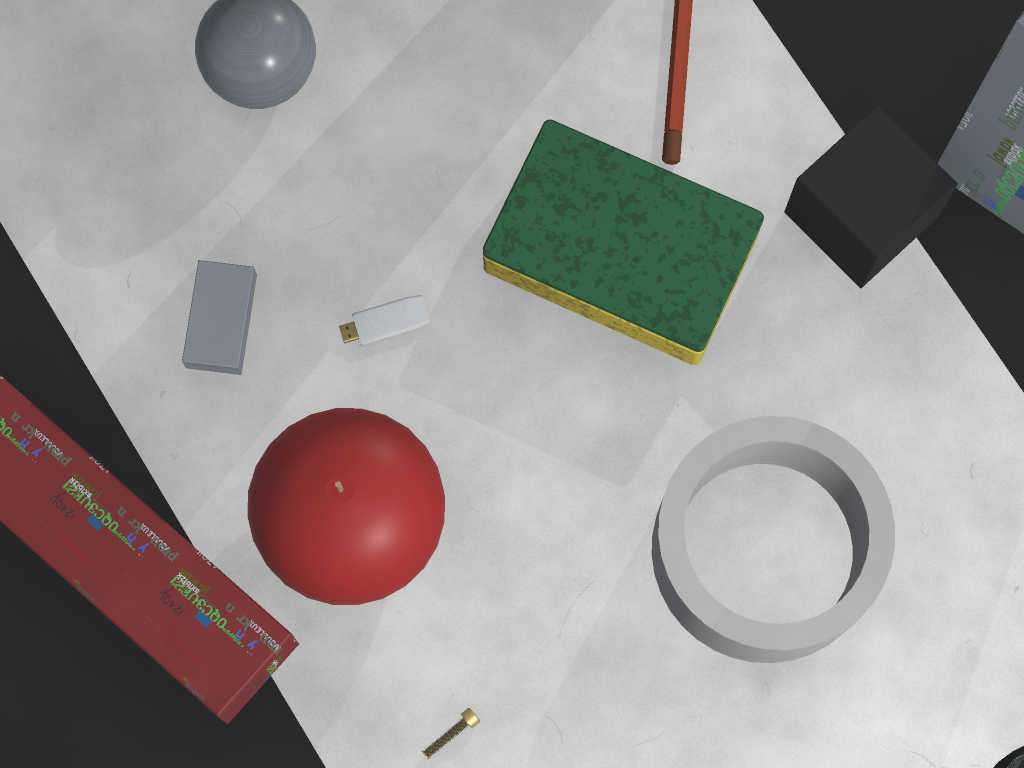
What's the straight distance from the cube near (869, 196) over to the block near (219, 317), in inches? 11 inches
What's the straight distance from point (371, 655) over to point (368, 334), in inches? 6 inches
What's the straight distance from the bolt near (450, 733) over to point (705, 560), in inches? 5 inches
